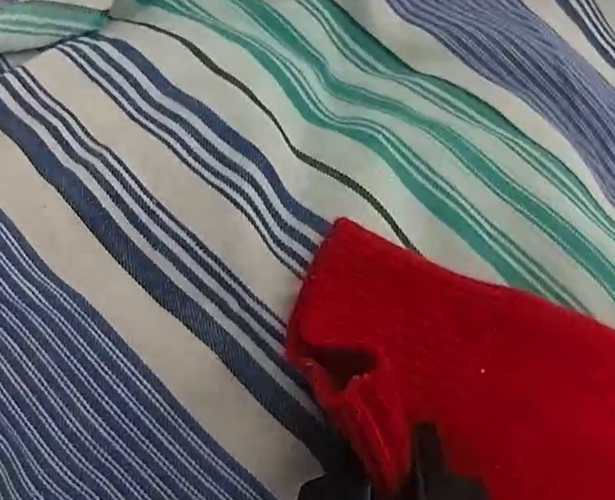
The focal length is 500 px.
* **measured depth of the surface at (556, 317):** 11.5 centimetres
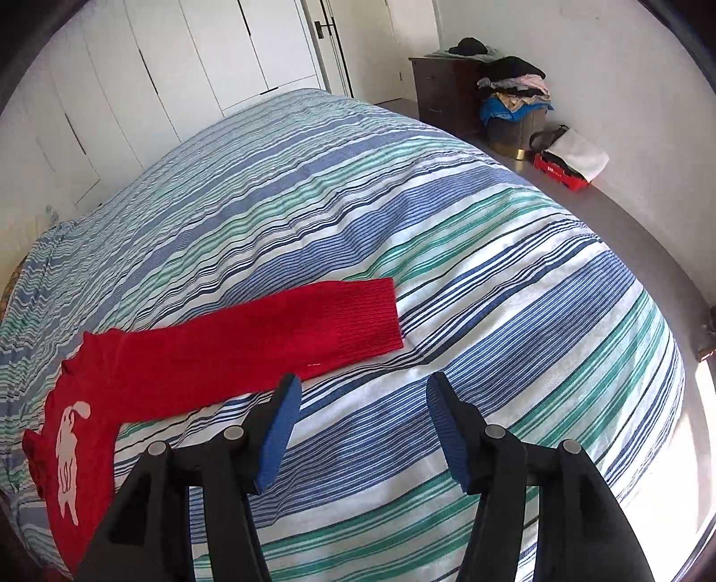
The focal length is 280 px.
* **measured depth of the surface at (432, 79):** 114.6 centimetres
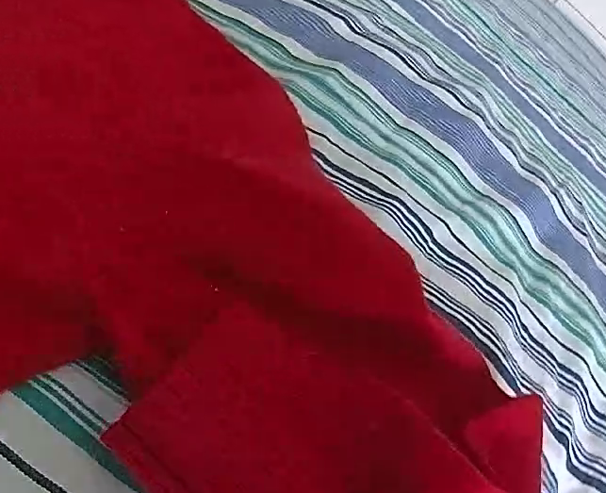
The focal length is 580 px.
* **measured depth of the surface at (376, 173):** 25.9 centimetres
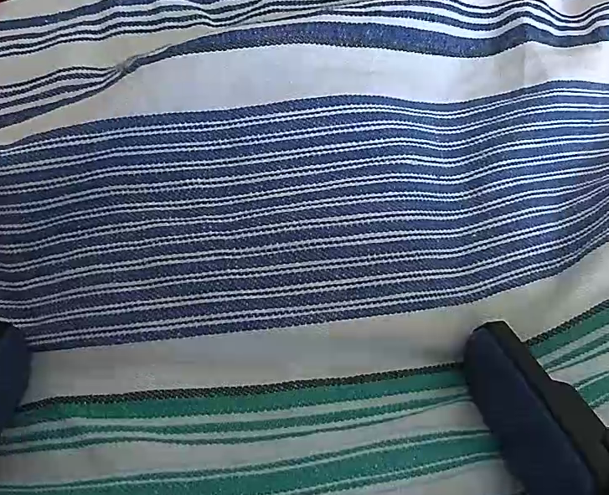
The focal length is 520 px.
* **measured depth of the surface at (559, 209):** 11.6 centimetres
